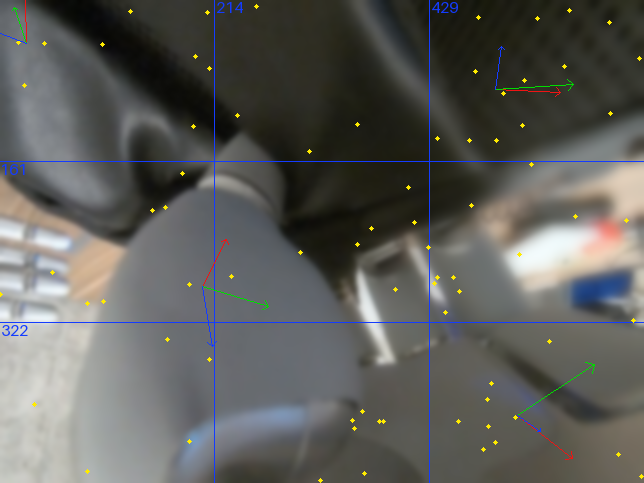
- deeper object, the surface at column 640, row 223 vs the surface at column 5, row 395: the surface at column 640, row 223
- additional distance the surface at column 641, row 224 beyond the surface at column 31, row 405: 113 mm
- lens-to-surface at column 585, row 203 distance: 637 mm
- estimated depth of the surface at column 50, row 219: 464 mm
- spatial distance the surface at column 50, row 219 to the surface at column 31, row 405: 380 mm
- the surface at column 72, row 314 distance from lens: 709 mm
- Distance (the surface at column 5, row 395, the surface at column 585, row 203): 1059 mm
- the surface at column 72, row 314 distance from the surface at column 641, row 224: 1142 mm
